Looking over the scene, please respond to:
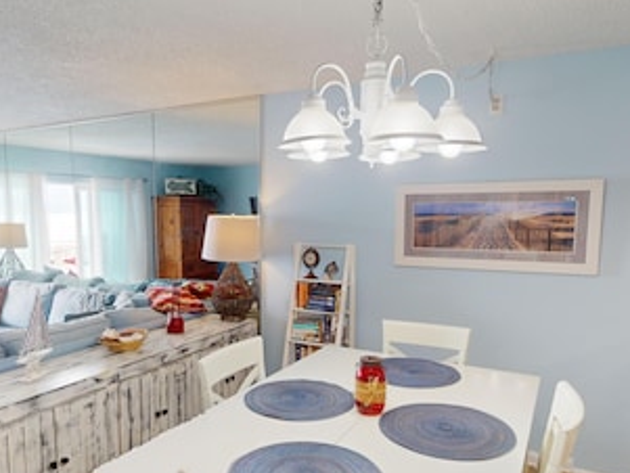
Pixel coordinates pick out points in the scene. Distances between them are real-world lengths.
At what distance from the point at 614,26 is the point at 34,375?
2912 mm

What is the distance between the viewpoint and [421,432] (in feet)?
4.90

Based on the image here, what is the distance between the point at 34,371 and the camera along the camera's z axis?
2.05 metres

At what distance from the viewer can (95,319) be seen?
8.88ft

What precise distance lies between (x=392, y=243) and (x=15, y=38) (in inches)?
87.8

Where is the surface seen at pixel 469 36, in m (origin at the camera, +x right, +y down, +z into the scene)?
(0.69, -0.89, 2.36)

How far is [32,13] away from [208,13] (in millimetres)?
720

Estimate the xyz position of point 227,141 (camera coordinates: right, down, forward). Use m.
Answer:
(-0.66, -0.68, 3.62)

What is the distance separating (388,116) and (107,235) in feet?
11.5

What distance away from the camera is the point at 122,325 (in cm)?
291

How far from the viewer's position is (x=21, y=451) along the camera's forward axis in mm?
1799

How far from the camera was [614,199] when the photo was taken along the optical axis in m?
2.55

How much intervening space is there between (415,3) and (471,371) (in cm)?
150

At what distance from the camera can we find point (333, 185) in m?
3.20

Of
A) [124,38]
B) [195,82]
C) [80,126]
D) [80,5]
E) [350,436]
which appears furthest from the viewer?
[80,126]

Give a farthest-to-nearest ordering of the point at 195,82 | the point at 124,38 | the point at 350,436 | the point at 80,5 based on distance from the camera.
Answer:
the point at 195,82
the point at 124,38
the point at 80,5
the point at 350,436

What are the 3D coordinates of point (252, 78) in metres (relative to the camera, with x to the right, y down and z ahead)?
(-0.39, -0.92, 2.98)

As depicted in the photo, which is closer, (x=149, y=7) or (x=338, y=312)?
(x=149, y=7)

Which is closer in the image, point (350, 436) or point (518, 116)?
point (350, 436)

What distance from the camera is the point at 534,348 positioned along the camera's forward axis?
2.71 metres

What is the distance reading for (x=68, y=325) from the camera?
2522mm

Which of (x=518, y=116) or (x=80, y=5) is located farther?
(x=518, y=116)

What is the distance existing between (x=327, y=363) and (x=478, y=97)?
166cm
